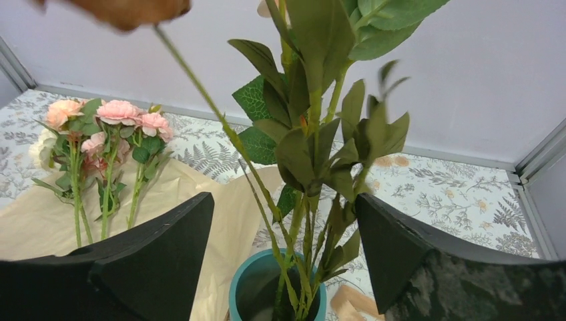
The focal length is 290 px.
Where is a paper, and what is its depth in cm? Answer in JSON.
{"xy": [36, 219], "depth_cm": 46.7}
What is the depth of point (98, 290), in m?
0.060
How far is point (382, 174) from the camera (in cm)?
56.5
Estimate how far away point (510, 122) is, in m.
0.546
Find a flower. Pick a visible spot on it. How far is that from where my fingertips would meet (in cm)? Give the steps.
Where the fingertips would meet: pixel (284, 199), depth ~ 14.9 cm
Flower: pixel (63, 108), depth ~ 51.5 cm
Forward = object depth - fingertip depth = 51.5 - 14.9 = 36.6 cm
Right of the fingertips ~ -40.0 cm
Down from the fingertips ~ -11.8 cm
Total distance = sqrt(forward**2 + right**2 + down**2) = sqrt(36.6**2 + (-40.0)**2 + (-11.8)**2) = 55.5 cm
